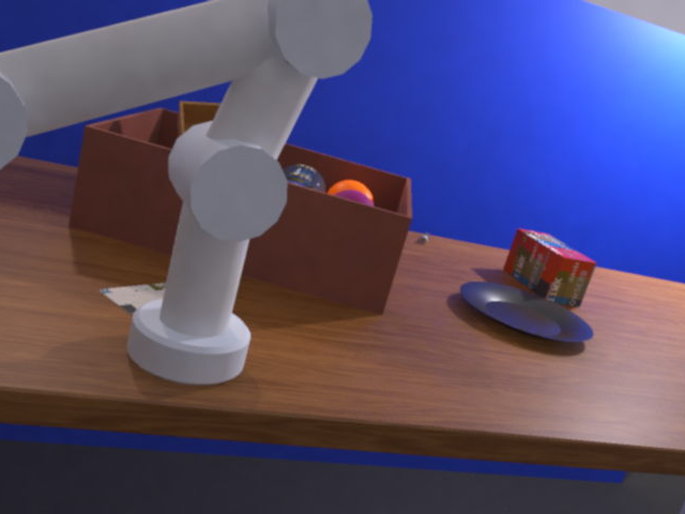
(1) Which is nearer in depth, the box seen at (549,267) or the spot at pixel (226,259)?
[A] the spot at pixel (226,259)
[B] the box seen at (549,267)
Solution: [A] the spot at pixel (226,259)
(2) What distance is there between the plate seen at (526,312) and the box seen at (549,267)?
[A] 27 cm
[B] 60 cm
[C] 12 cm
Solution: [C] 12 cm
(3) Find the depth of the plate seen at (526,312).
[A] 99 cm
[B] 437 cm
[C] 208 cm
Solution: [A] 99 cm
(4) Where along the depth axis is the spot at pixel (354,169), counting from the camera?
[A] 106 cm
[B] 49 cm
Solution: [A] 106 cm
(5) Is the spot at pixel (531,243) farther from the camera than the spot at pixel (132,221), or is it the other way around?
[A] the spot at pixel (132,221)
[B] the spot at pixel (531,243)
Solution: [B] the spot at pixel (531,243)
